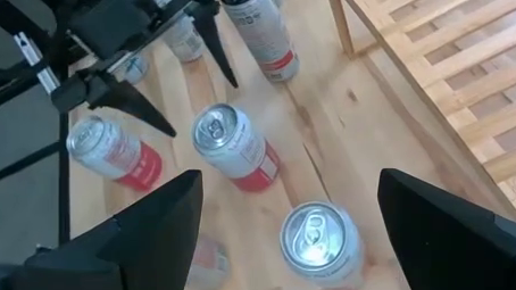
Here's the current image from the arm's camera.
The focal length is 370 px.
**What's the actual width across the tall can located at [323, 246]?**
It's about 6.6 centimetres across.

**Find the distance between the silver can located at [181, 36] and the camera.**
Somewhere near 57.4 centimetres.

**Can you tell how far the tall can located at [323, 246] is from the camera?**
Somewhere near 28.8 centimetres.

